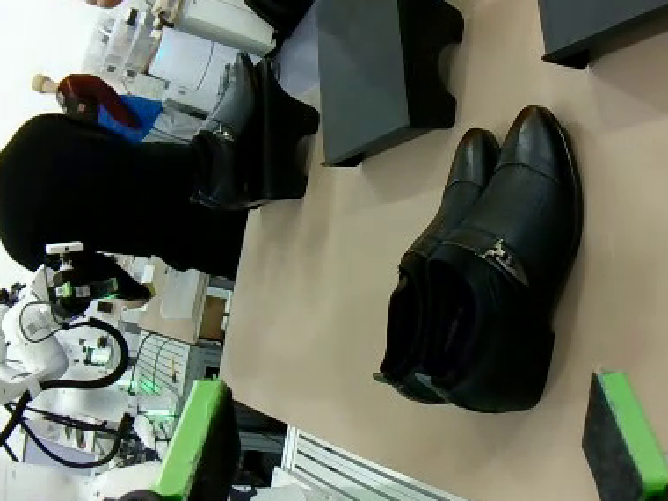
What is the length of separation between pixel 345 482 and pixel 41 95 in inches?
182.50

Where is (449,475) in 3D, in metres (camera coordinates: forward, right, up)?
(0.591, 0.109, -0.221)

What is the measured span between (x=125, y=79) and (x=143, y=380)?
9.901 ft

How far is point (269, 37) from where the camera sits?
4243 millimetres

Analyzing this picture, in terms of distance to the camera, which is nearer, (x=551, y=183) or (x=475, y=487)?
(x=551, y=183)

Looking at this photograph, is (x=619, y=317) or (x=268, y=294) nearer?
(x=619, y=317)

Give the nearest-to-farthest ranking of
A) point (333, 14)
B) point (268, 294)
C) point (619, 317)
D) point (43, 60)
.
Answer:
point (619, 317), point (333, 14), point (268, 294), point (43, 60)

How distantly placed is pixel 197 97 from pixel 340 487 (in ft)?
11.792

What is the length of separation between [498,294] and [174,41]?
3973 millimetres

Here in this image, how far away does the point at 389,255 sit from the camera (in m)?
0.782

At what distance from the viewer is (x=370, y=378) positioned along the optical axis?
2.486 ft

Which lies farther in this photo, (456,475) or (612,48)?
(456,475)

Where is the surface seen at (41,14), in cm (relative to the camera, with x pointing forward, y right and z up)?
(454.1, -239.2, 184.6)

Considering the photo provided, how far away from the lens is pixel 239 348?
119.6cm

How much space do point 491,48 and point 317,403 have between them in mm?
516

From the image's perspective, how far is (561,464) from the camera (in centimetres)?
47.0

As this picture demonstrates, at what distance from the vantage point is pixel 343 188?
3.094ft

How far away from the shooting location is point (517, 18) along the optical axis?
0.642 meters

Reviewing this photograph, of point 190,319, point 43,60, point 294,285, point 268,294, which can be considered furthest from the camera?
point 43,60

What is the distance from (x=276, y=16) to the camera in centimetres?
415.7

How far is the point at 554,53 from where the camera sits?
48.9 cm

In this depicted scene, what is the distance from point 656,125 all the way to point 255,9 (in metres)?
4.047

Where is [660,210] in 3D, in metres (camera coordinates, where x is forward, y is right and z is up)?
(0.437, 0.244, 0.029)
